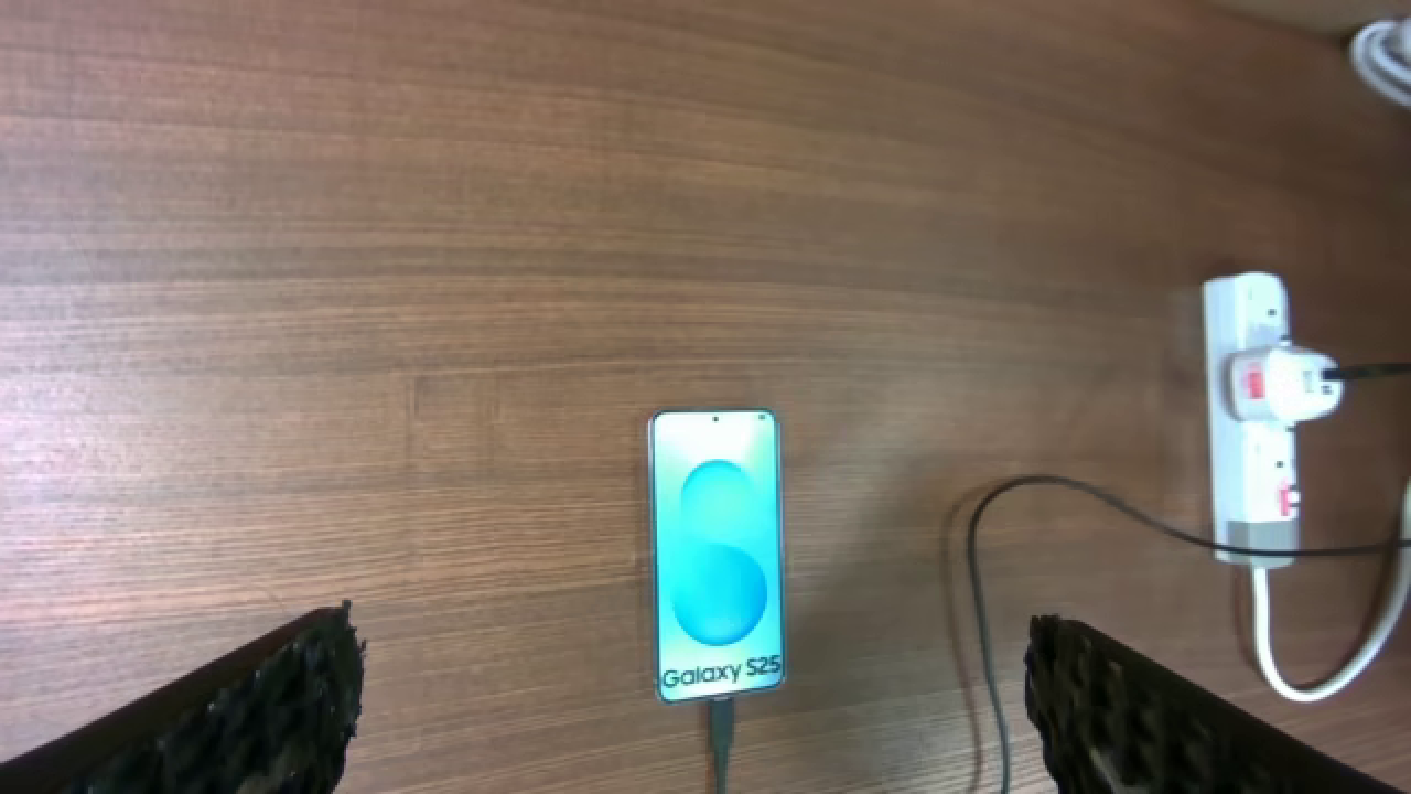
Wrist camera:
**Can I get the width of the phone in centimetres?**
About 6.7 cm.

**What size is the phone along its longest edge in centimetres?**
14.4 cm.

